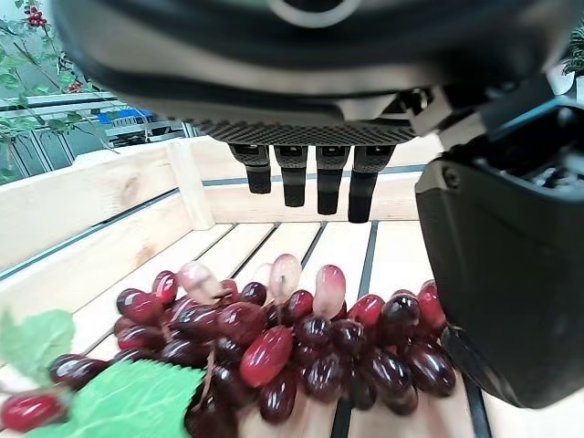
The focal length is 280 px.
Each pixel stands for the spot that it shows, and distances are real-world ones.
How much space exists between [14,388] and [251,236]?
245mm

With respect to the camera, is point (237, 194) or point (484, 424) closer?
point (484, 424)

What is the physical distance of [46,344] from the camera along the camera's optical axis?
0.194 metres

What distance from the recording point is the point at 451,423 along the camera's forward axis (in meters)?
0.131

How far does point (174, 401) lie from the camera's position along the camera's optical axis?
113 mm

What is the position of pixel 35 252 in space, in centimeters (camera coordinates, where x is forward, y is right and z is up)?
(24.8, -24.4, -2.2)

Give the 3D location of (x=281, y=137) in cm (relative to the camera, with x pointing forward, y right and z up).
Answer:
(7.8, -0.7, 2.6)

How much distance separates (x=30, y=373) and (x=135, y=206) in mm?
203

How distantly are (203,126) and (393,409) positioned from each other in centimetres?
15.6

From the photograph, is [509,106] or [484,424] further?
[484,424]

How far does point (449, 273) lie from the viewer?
73 millimetres

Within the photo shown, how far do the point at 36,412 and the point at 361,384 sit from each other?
0.146 m

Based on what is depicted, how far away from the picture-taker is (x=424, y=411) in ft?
0.456

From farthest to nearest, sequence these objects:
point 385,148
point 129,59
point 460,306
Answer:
point 385,148, point 460,306, point 129,59

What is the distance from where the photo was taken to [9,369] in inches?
7.97

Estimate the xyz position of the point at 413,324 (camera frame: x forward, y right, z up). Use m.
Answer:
(0.153, 0.060, -0.053)

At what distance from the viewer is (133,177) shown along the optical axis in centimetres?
33.8

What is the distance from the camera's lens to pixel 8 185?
236mm

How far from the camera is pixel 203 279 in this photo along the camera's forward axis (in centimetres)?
17.3

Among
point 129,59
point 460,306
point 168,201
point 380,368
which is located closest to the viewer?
point 129,59

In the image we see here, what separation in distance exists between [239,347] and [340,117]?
0.422ft

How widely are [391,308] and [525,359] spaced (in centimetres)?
9.4

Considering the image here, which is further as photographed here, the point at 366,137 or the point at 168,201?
the point at 168,201
